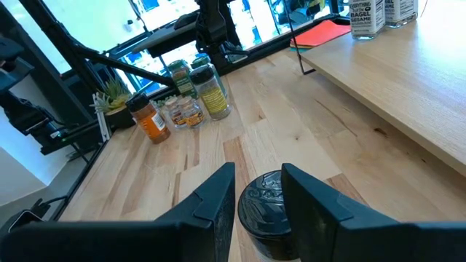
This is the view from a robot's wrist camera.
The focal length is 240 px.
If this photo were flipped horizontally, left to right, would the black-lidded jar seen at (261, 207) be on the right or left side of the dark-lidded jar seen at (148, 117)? left
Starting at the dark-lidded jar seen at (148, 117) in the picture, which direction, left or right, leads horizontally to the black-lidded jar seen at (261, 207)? right
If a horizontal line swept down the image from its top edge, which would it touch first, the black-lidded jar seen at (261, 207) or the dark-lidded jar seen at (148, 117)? the dark-lidded jar
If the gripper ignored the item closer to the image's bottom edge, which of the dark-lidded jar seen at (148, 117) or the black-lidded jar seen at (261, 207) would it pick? the dark-lidded jar
